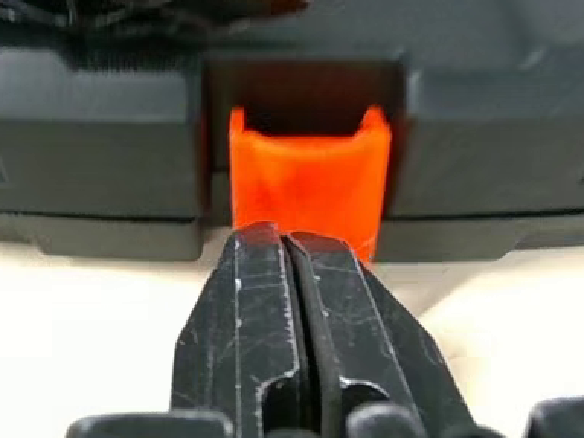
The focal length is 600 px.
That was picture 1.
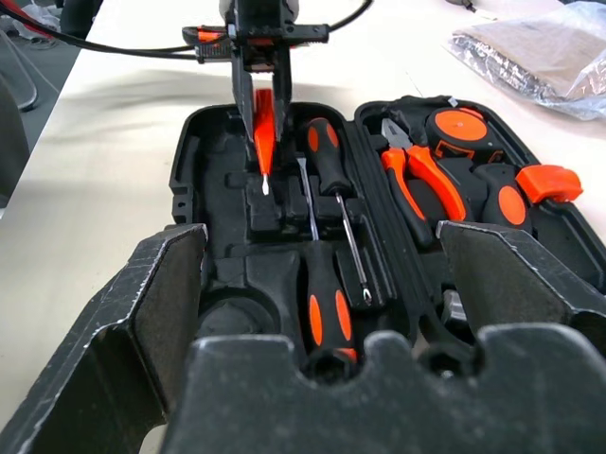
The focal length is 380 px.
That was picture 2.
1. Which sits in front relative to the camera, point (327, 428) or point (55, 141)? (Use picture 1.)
Point (327, 428)
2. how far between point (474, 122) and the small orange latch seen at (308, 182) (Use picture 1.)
3.2 cm
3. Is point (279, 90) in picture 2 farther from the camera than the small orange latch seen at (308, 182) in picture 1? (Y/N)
Y
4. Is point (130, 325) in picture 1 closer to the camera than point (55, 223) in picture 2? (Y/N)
Y
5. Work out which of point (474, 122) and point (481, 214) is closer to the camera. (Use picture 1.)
Point (474, 122)
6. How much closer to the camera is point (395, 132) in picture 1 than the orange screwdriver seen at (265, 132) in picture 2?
17.8 cm
